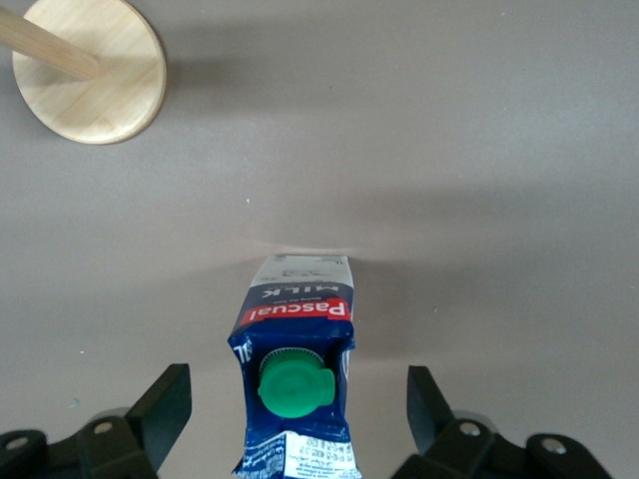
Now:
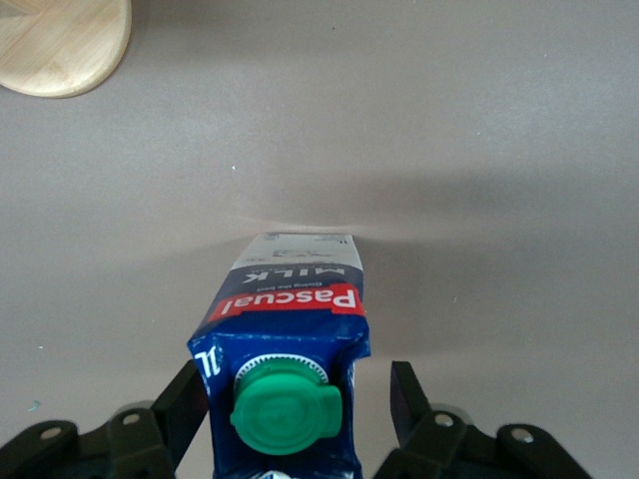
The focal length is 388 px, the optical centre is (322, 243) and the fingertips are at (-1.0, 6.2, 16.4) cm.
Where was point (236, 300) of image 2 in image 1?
[259, 310]
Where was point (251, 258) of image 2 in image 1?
[265, 278]
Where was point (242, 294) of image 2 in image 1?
[262, 306]
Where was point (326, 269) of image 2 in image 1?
[325, 287]
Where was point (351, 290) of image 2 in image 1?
[342, 303]
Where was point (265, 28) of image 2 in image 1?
[274, 87]
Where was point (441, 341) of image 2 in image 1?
[424, 344]
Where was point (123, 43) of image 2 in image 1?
[159, 101]
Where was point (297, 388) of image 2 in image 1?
[304, 370]
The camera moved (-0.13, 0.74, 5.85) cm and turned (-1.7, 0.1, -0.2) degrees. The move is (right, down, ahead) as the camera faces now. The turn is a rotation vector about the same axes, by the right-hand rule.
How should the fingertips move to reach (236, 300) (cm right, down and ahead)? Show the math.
Same point in image 1: (259, 310)
Lens distortion: small
With the camera's turn undone = (259, 310) rotated by (1.7, -0.1, 0.2) degrees = (258, 298)
Disparity in x = 258 - 236 = 22 px
Pixels from centre = 258 - 322 = -64 px
Depth = (focal length * move right - pixels from centre * move ahead) / disparity = (388 * (-0.13) - (-64) * 5.85) / 22 = (-50.44 - (-374.4)) / 22 = 323.96 / 22 = 14.7 cm
Right of the camera = (x - centre x) * depth / focal length = (236 - 322) * 14.7 / 388 = -3.3 cm
Down from the camera = (y - centre y) * depth / focal length = (300 - 243) * 14.7 / 388 = 2.2 cm
From the fingertips = (right, down, depth) - fingertips = (-3.3, 2.2, 14.7) - (-1.0, 6.2, 16.4) = (-2.3, -4.0, -1.7) cm
If I closed now, would that point be between the fingertips? no
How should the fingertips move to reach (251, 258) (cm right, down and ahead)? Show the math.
Same point in image 1: (265, 278)
Lens distortion: small
With the camera's turn undone = (265, 278) rotated by (1.7, -0.1, 0.2) degrees = (264, 266)
Disparity in x = 264 - 251 = 13 px
Pixels from centre = 264 - 322 = -58 px
Depth = (focal length * move right - pixels from centre * move ahead) / disparity = (388 * (-0.13) - (-58) * 5.85) / 13 = (-50.44 - (-339.3)) / 13 = 288.86 / 13 = 22.2 cm
Right of the camera = (x - centre x) * depth / focal length = (251 - 322) * 22.2 / 388 = -4.1 cm
Down from the camera = (y - centre y) * depth / focal length = (258 - 243) * 22.2 / 388 = 0.9 cm
From the fingertips = (right, down, depth) - fingertips = (-4.1, 0.9, 22.2) - (-1.0, 6.2, 16.4) = (-3.1, -5.3, 5.8) cm
If I closed now, would that point be between the fingertips? no
